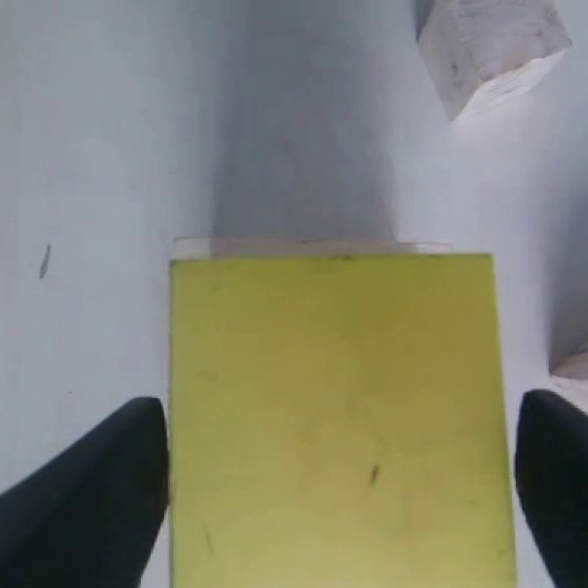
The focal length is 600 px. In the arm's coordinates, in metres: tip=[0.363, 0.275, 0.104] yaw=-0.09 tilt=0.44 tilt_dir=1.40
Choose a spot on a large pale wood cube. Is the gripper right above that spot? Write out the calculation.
Large pale wood cube: at (488, 49)
Going straight down, the gripper lands at: (342, 441)
Error right in the image ≈ 0.060 m
Error up in the image ≈ 0.126 m
Image right, in the arm's axes = (cos(yaw), sin(yaw)) = (cos(-0.09), sin(-0.09)) = (0.996, -0.090)
Image up, in the arm's axes = (-sin(yaw), cos(yaw)) = (0.090, 0.996)
Move = error right × image right + error up × image up = 0.060 × (0.996, -0.090) + 0.126 × (0.090, 0.996) = (0.071, 0.120) m
Goal = tip + move = (0.363, 0.275) + (0.071, 0.120) = (0.434, 0.395) m
Length of the move = √(0.071² + 0.120²) = 0.139 m
Lined up (within 0.02 m)? 0.139 ≥ 0.02, so no
